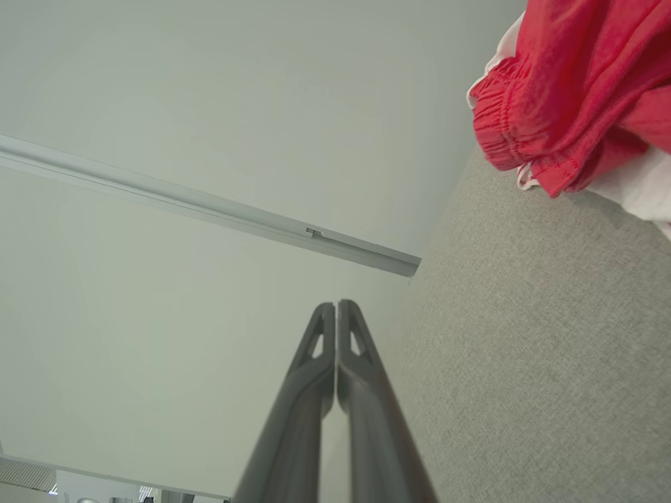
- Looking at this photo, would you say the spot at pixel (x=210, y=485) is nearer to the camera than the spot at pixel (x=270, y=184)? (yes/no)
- No
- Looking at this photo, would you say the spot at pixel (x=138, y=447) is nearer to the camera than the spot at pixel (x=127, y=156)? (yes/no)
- No
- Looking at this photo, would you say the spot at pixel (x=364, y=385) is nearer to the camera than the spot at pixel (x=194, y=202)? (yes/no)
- Yes
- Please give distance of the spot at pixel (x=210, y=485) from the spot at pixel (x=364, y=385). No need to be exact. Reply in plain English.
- They're about 53 in apart.
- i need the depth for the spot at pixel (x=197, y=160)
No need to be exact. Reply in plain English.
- 27 in, roughly.
